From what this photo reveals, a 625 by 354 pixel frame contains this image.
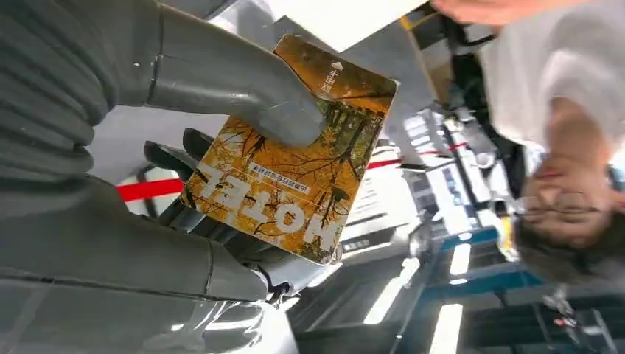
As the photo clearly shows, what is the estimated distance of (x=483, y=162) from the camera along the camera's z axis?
1644 millimetres

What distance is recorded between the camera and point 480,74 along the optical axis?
1806mm

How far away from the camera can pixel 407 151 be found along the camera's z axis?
3.45 meters
